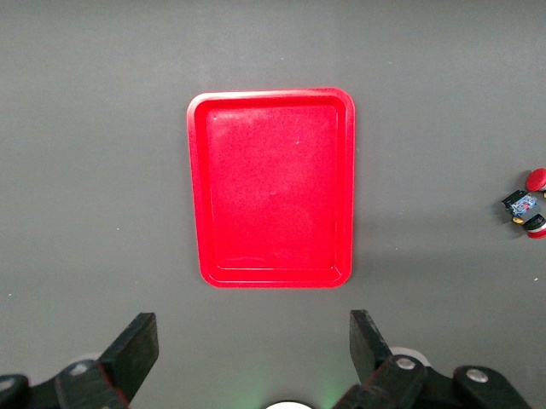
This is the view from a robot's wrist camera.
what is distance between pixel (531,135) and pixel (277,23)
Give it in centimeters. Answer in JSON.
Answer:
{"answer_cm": 43.9}
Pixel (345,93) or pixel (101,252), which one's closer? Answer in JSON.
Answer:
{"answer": "pixel (345,93)"}
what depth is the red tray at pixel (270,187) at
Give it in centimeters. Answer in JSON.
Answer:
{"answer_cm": 56.8}
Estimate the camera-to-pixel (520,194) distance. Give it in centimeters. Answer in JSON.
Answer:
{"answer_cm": 52.8}
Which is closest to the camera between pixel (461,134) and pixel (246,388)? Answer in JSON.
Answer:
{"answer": "pixel (461,134)"}
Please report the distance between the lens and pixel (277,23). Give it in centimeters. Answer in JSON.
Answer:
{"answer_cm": 50.8}
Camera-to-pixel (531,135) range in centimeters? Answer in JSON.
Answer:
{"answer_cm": 52.1}
